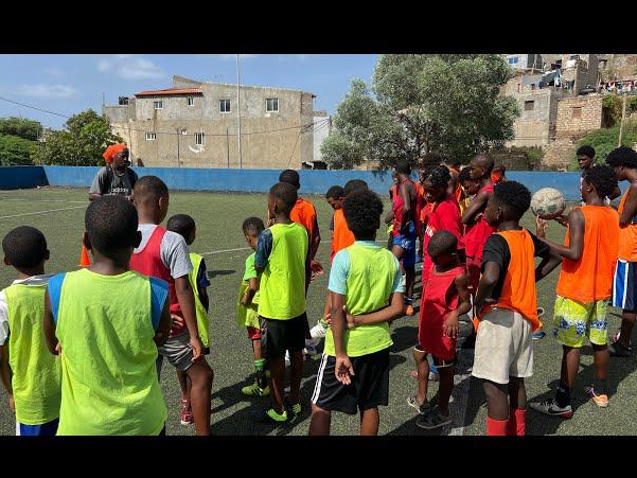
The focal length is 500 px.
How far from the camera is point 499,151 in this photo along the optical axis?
33663mm

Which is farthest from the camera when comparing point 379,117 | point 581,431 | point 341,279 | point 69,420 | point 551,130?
point 551,130

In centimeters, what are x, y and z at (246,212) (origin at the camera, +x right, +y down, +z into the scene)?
(-287, -106, 2011)

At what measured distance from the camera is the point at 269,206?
424 cm

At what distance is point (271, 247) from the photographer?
3939mm

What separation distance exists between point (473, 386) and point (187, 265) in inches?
122

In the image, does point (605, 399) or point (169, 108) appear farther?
point (169, 108)

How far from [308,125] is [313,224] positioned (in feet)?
130

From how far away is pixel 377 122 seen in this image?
1195 inches

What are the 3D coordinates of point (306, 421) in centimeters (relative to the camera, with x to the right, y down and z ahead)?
(-10, 150, 412)

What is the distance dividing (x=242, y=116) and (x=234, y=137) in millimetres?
1993

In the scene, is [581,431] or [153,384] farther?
[581,431]

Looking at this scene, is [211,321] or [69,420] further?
[211,321]

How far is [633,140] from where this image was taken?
33437 mm

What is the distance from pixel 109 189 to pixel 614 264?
216 inches

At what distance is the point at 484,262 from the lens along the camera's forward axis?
3.24 m

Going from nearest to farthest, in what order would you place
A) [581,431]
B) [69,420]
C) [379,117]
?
[69,420]
[581,431]
[379,117]

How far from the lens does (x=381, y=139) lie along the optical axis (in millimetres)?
30834

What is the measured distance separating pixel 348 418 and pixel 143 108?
51.1m

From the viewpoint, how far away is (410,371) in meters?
5.14

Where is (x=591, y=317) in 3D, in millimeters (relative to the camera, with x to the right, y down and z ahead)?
(2308, 662, 4230)

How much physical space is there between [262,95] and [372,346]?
43685mm

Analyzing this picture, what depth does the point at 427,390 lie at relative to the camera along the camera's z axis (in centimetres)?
454
